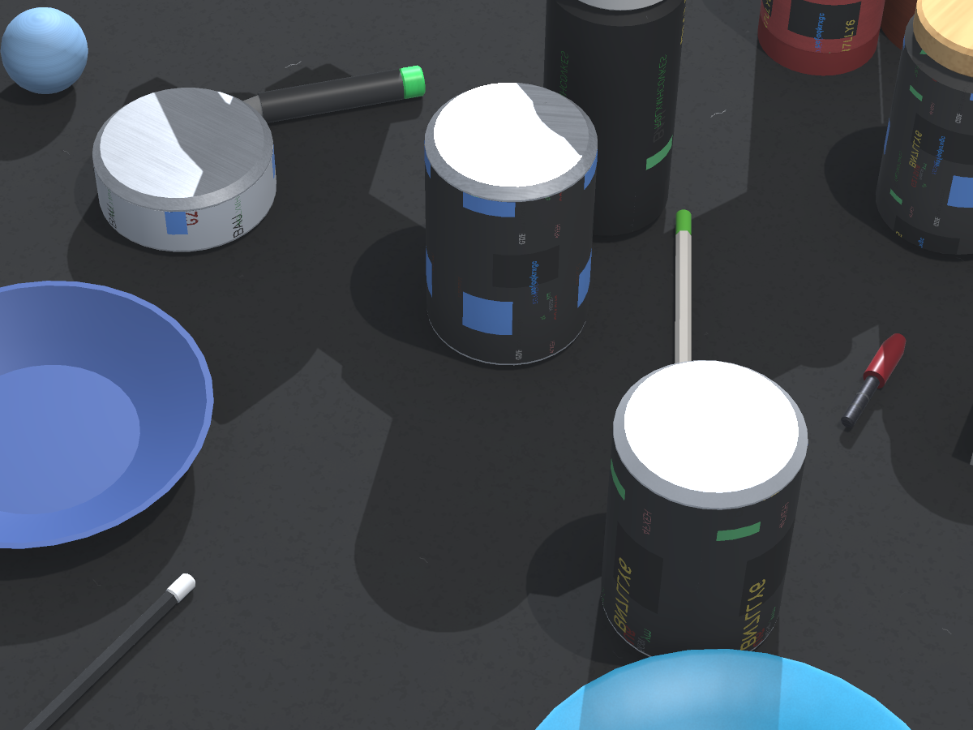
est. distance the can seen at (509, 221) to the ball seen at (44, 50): 29.3 centimetres
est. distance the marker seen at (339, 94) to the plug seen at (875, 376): 30.6 centimetres
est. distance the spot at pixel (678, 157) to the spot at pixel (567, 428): 18.5 centimetres
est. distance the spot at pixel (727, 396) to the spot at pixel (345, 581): 18.6 centimetres
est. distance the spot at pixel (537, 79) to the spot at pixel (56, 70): 24.1 centimetres
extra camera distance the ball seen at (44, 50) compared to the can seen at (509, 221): 16.2 centimetres
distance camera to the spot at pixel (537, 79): 118.4 centimetres
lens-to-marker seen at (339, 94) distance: 115.5 centimetres
